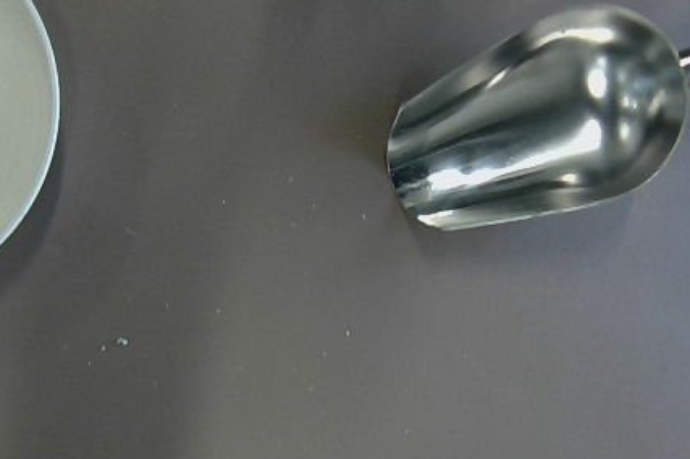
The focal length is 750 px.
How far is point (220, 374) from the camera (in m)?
0.40
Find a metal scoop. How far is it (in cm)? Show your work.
Position in the image: (564, 118)
Edges: (575, 8), (661, 165)
Size in the image = √((661 − 575)² + (165 − 8)²) = 179 px
Actual size ≈ 8.9 cm
Distance = focal length × actual size ÷ size in the image = 750 × 8.9 ÷ 179 = 37.3 cm
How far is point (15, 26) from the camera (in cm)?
39.0
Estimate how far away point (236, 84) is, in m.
0.40
